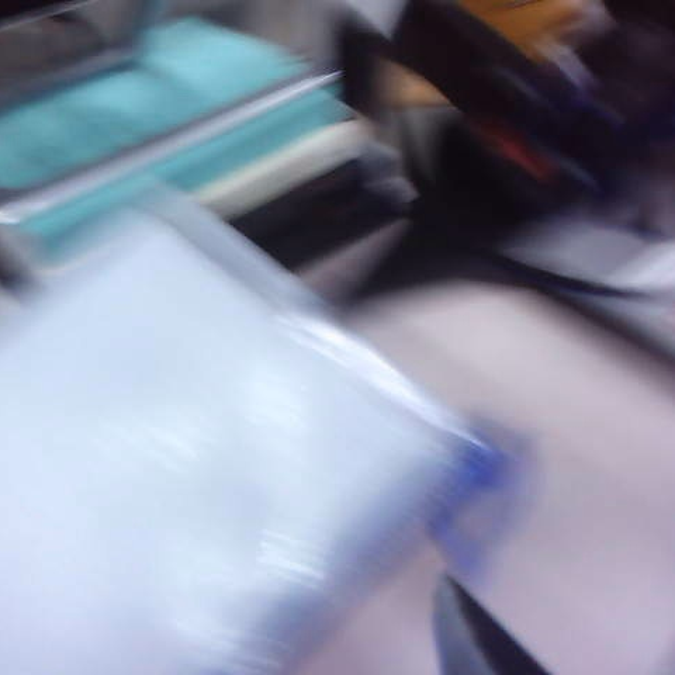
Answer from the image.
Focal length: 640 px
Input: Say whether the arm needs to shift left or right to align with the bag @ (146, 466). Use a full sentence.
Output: Measured against the claw, the bag @ (146, 466) lies left.
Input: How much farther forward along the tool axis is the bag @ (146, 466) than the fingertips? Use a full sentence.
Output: The fingertips would draw level with the bag @ (146, 466) after a forward move of 0.209 meters.
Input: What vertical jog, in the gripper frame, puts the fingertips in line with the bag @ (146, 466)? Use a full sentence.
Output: The TCP, moving up or down in the tool frame to center on the bag @ (146, 466), needs to go 0.153 meters down.
